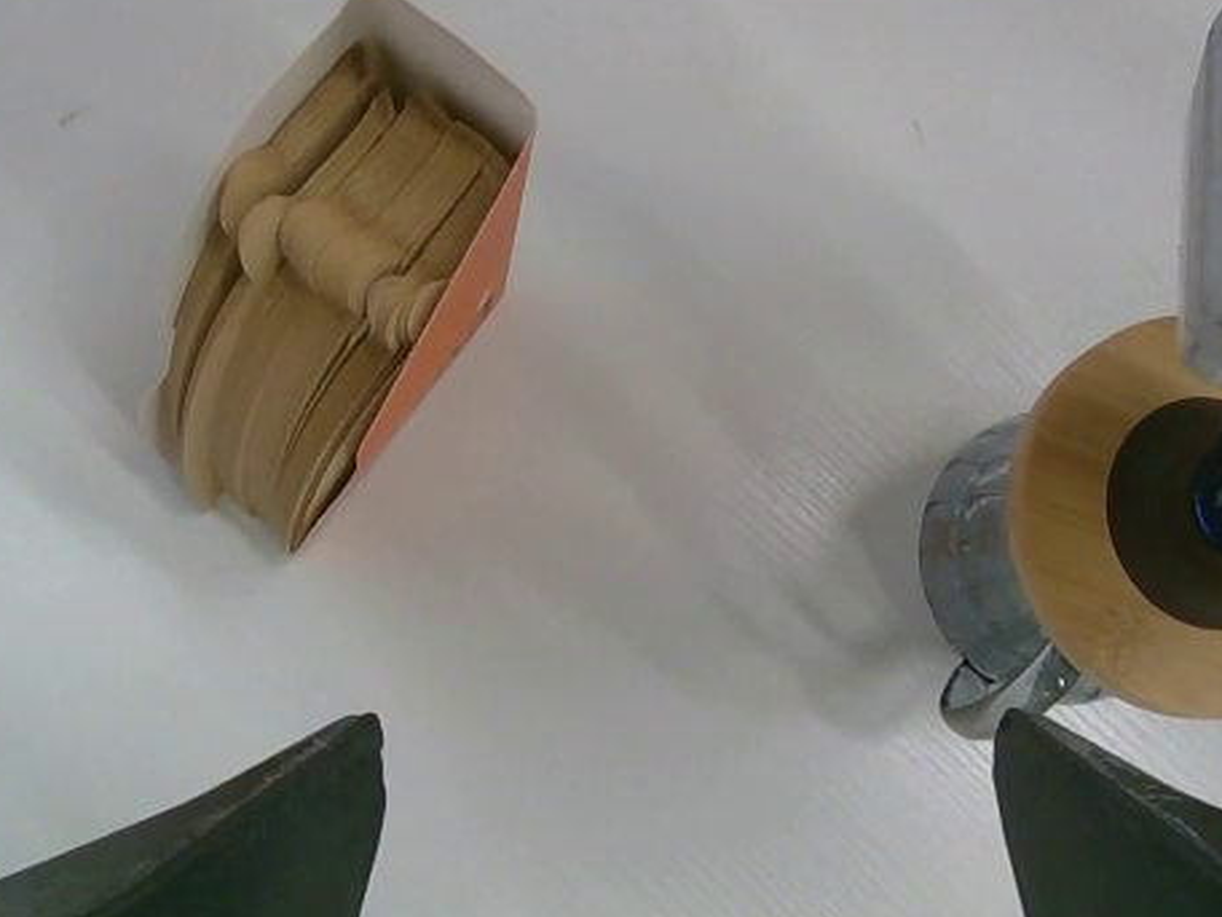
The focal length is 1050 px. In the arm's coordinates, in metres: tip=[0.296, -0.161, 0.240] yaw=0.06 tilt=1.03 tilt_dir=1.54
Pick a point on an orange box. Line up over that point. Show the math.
Orange box: pixel (427, 54)
Spot straight below the gripper: (607, 749)
Offset right in the picture ≈ -0.054 m
Offset up in the picture ≈ 0.175 m
Picture right, in the arm's axes = (cos(yaw), sin(yaw)) = (cos(0.06), sin(0.06)) = (0.998, 0.060)
Picture up, in the arm's axes = (-sin(yaw), cos(yaw)) = (-0.060, 0.998)
Move = offset right × picture right + offset up × picture up = -0.054 × (0.998, 0.060) + 0.175 × (-0.060, 0.998) = (-0.064, 0.171) m
Target = tip + move = (0.296, -0.161) + (-0.064, 0.171) = (0.232, 0.010) m
Distance to move = √((-0.064)² + 0.171²) = 0.183 m
Lined up to begin with (within 0.02 m)? 0.183 ≥ 0.02, so no
